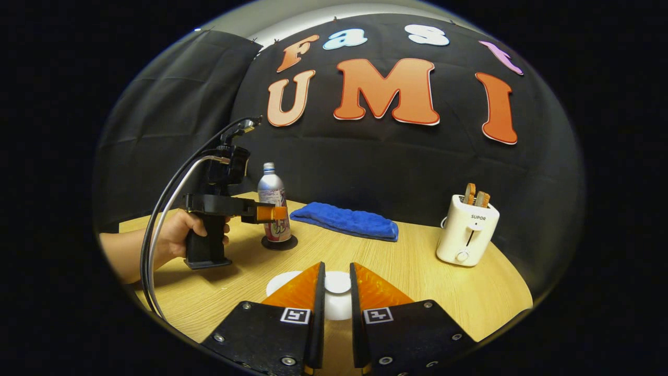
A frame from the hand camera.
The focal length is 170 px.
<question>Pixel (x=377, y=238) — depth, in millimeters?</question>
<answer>448 millimeters.</answer>
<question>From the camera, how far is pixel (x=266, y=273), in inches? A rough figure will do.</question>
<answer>10 inches.</answer>
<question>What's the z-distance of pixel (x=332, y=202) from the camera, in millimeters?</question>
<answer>677 millimeters.</answer>
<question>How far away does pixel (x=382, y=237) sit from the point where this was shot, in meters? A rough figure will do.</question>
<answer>0.44 meters.</answer>
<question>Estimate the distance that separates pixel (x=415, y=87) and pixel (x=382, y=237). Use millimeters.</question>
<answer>543 millimeters.</answer>
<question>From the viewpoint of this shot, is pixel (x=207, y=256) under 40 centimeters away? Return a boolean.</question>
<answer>True</answer>
